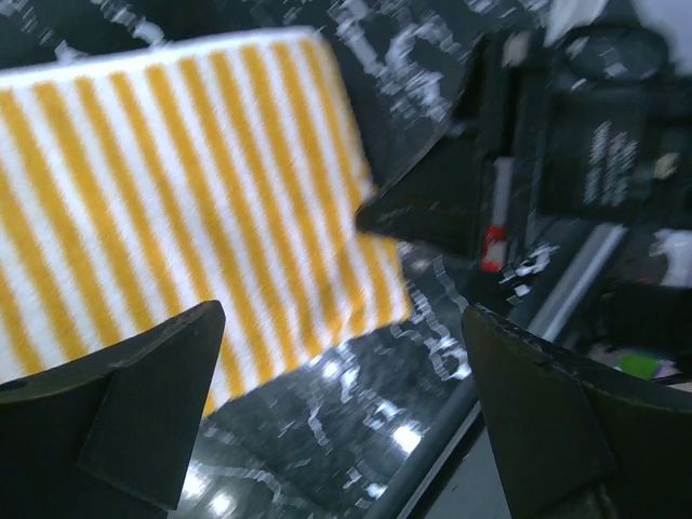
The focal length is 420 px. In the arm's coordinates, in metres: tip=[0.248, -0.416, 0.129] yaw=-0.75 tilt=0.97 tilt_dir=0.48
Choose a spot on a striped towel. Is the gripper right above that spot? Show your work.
Striped towel: at (176, 177)
Spot straight below the gripper: (266, 300)
Gap right in the picture ≈ -0.048 m
Gap up in the picture ≈ 0.063 m
Picture right, in the arm's axes = (cos(yaw), sin(yaw)) = (cos(-0.75), sin(-0.75)) = (0.732, -0.682)
Picture up, in the arm's axes = (-sin(yaw), cos(yaw)) = (0.682, 0.732)
Move = gap right · picture right + gap up · picture up = -0.048 · (0.732, -0.682) + 0.063 · (0.682, 0.732) = (0.008, 0.079) m
Goal = tip + move = (0.248, -0.416) + (0.008, 0.079) = (0.256, -0.337) m
Distance to move = √(0.008² + 0.079²) = 0.079 m
Lined up (within 0.02 m)? 0.079 ≥ 0.02, so no
